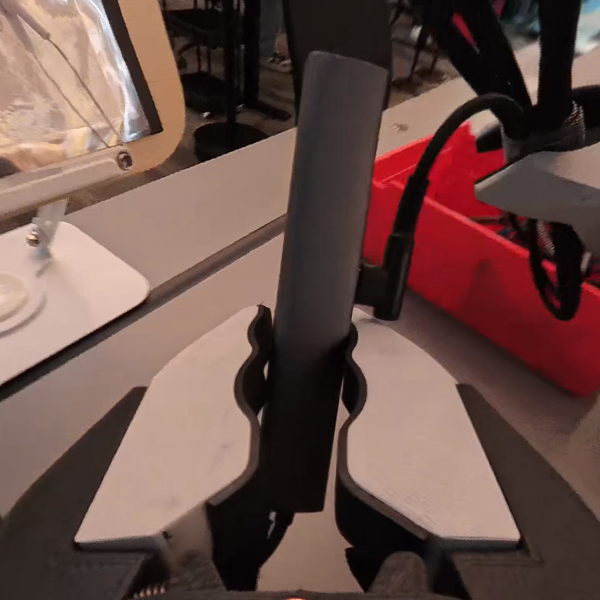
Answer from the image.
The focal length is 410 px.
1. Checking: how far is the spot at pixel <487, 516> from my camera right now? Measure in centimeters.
6.2 centimeters
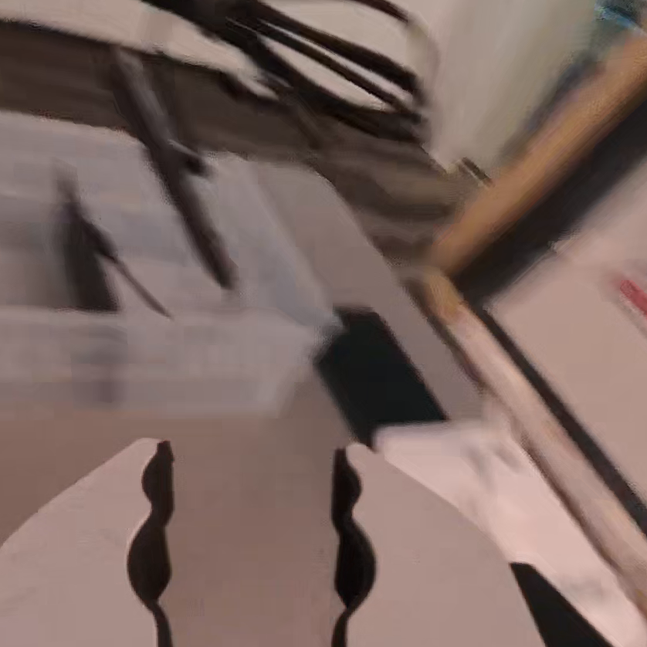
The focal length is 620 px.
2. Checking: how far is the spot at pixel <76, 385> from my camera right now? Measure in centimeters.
39.0 centimeters
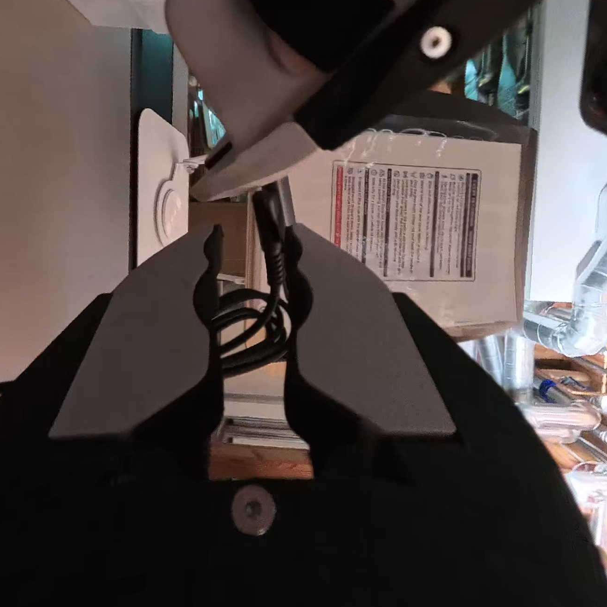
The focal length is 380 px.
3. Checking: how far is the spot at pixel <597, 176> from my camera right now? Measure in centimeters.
258.5 centimeters
